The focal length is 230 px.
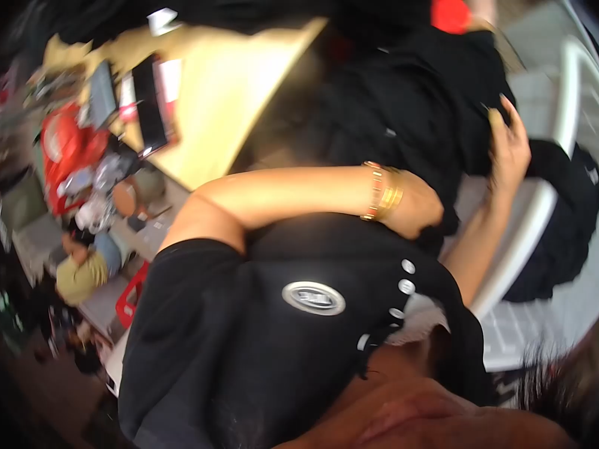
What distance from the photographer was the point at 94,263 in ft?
3.29

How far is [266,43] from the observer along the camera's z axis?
0.22 m

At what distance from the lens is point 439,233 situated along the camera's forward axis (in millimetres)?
288

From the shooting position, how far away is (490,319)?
0.46 metres

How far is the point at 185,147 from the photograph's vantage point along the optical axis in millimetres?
304

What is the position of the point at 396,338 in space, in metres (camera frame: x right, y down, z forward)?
(0.076, 0.089, 0.153)

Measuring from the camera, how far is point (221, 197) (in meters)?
0.25

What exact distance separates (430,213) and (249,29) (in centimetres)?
31.8

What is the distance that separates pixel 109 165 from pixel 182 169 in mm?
374

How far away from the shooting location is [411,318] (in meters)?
0.17

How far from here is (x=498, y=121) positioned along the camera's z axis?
18.2 cm

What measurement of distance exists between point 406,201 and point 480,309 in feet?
0.89

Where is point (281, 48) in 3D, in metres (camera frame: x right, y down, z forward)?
(-0.023, -0.218, 0.223)

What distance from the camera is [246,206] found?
24.1cm

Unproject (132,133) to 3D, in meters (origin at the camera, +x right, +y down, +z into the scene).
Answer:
(-0.290, -0.157, 0.298)
